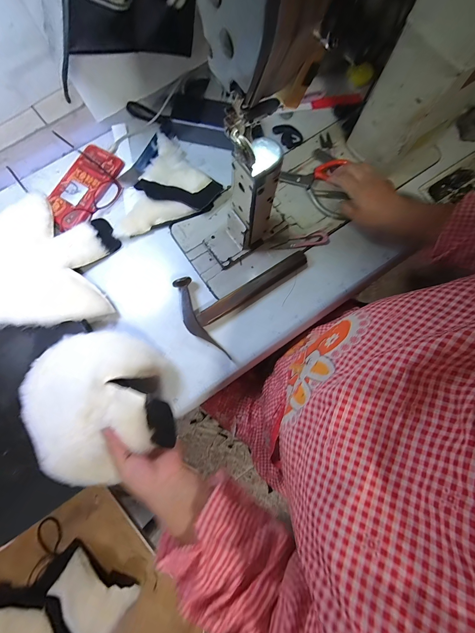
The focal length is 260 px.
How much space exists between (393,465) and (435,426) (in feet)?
0.128

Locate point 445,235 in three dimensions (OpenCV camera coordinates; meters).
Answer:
(0.283, -0.110, 0.358)

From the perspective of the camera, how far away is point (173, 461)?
1.036ft

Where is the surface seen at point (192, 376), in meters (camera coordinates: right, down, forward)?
(-0.074, 0.100, 0.438)

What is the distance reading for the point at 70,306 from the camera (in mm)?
408

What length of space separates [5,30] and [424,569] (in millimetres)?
684

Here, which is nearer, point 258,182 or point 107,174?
point 258,182

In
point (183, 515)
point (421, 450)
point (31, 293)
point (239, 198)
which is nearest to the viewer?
point (421, 450)

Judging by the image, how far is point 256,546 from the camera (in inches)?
11.09

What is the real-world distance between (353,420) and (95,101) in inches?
24.70

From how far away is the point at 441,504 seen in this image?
0.490ft

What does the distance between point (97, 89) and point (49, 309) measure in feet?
1.267

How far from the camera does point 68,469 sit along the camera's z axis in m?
0.342

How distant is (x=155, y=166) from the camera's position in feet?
1.503

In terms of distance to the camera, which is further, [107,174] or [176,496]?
[107,174]

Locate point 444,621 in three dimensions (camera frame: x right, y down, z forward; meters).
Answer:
(0.105, 0.154, 0.133)

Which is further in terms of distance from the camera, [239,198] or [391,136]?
[391,136]

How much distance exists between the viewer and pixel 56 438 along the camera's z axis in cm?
34.5

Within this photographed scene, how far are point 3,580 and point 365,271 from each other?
99.0cm

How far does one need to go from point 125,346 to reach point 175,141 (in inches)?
15.38

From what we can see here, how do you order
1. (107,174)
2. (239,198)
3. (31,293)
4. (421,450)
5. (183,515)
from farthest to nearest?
1. (107,174)
2. (31,293)
3. (239,198)
4. (183,515)
5. (421,450)

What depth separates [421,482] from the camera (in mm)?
167

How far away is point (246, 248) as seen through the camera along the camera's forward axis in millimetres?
455
